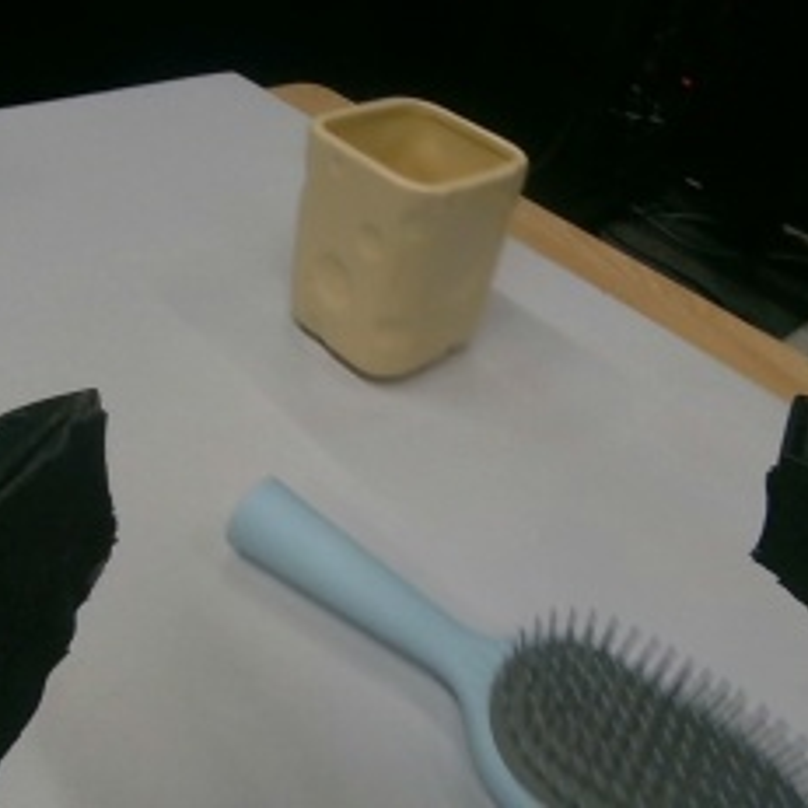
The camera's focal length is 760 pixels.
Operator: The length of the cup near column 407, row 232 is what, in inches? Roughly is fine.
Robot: 6 inches
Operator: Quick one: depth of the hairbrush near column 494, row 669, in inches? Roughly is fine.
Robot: 10 inches
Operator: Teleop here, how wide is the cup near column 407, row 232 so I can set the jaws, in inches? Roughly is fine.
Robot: 4 inches
